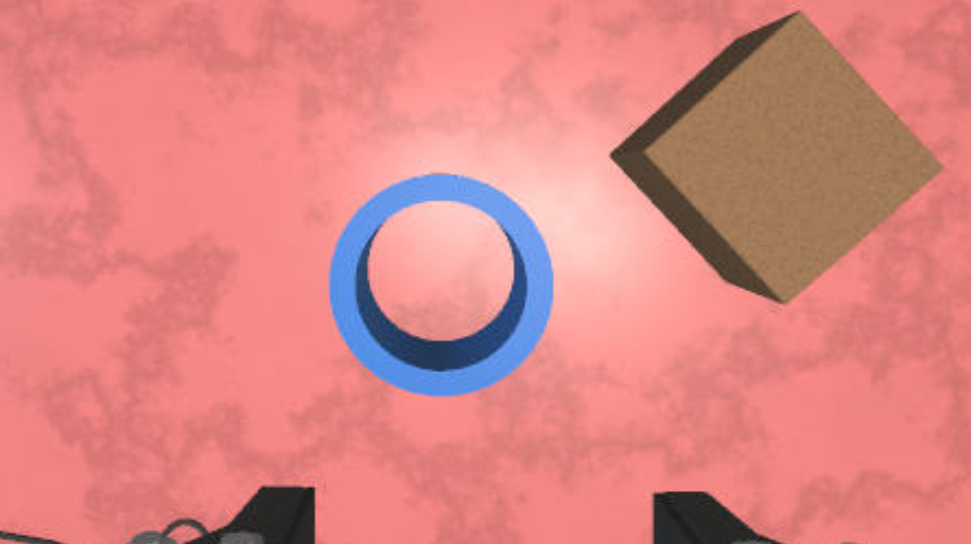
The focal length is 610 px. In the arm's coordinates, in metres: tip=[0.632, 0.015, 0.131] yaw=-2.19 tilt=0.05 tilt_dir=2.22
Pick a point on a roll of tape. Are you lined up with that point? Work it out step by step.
Roll of tape: pixel (440, 357)
Going straight down, the gripper lands at: (456, 307)
Gap right in the picture ≈ -0.008 m
Gap up in the picture ≈ -0.018 m
Picture right, in the arm's axes = (cos(yaw), sin(yaw)) = (cos(-2.19), sin(-2.19)) = (-0.580, -0.814)
Picture up, in the arm's axes = (-sin(yaw), cos(yaw)) = (0.814, -0.580)
Move = gap right × picture right + gap up × picture up = -0.008 × (-0.580, -0.814) + (-0.018) × (0.814, -0.580) = (-0.010, 0.017) m
New position = tip + move = (0.632, 0.015) + (-0.010, 0.017) = (0.622, 0.032) m
Length of the move = √((-0.010)² + 0.017²) = 0.01972 m
Lined up (within 0.02 m)? 0.01972 < 0.02, so yes
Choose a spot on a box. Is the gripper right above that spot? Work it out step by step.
Box: pixel (775, 160)
Going straight down, the gripper lands at: (456, 307)
Gap right in the picture ≈ 0.130 m
Gap up in the picture ≈ 0.074 m
Picture right, in the arm's axes = (cos(yaw), sin(yaw)) = (cos(-2.19), sin(-2.19)) = (-0.580, -0.814)
Picture up, in the arm's axes = (-sin(yaw), cos(yaw)) = (0.814, -0.580)
Move = gap right × picture right + gap up × picture up = 0.130 × (-0.580, -0.814) + 0.074 × (0.814, -0.580) = (-0.015, -0.149) m
New position = tip + move = (0.632, 0.015) + (-0.015, -0.149) = (0.617, -0.134) m
Length of the move = √((-0.015)² + (-0.149)²) = 0.150 m
Lined up (within 0.02 m)? 0.150 ≥ 0.02, so no
